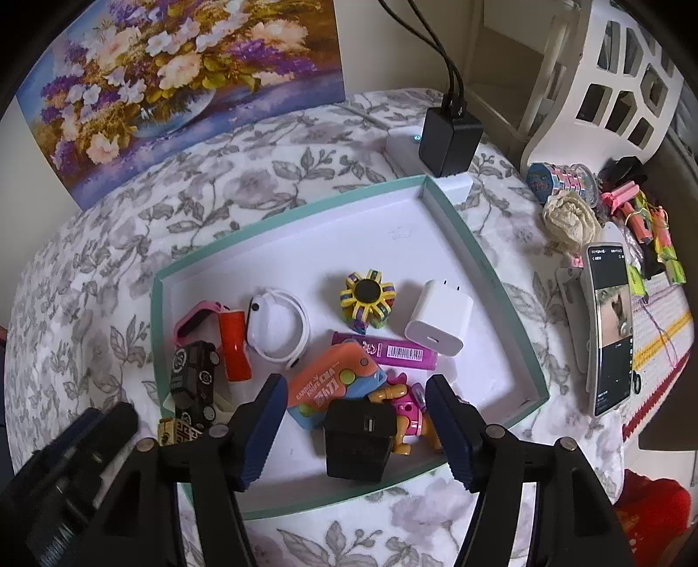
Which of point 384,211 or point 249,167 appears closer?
point 384,211

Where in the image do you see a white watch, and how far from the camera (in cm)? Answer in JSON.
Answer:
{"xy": [277, 327], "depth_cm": 21.8}

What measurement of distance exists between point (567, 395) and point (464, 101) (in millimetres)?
279

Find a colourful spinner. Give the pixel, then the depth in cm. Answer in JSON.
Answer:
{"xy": [367, 301], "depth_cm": 17.8}

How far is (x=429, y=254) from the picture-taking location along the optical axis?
0.779ft

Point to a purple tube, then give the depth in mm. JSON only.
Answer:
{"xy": [388, 351], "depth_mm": 196}

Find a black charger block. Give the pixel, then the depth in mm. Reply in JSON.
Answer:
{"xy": [358, 436], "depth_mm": 139}

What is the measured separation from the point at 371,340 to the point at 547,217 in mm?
250

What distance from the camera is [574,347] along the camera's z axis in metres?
0.198

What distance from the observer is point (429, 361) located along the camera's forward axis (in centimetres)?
19.3

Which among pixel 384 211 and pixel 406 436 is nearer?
pixel 406 436

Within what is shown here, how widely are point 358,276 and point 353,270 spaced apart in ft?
0.158

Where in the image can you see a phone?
[609,327]

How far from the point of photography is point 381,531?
15.6 cm

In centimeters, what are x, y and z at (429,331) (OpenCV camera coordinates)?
(5.2, 1.7, 18.0)

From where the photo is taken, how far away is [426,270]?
0.231 m

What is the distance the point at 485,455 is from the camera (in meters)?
0.066

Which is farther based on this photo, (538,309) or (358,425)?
(538,309)

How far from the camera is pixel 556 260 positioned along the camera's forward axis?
0.766 ft

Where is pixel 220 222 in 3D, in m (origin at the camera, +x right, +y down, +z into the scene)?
(-0.152, -0.096, 0.266)

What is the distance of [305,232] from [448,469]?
9.72 inches

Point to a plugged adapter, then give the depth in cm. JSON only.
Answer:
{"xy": [449, 140], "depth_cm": 18.8}

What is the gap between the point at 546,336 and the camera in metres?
0.205
